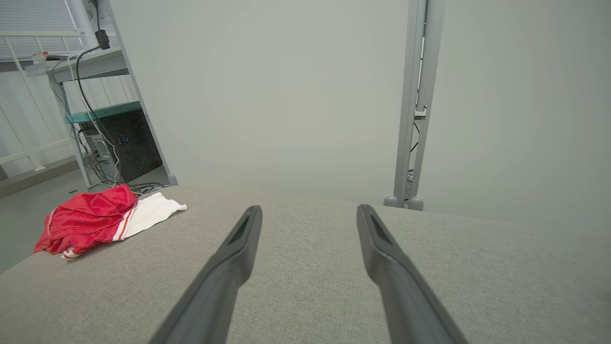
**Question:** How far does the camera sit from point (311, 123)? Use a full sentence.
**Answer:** In this image, the depth of point (311, 123) is roughly 71.3 cm.

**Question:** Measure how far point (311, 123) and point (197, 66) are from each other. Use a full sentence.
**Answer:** In the real scene, point (311, 123) and point (197, 66) are separated by 42.9 cm, point to point.

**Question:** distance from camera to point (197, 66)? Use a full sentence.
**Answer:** Point (197, 66) has a depth from the camera of 77.2 cm.

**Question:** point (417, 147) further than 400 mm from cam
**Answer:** Yes

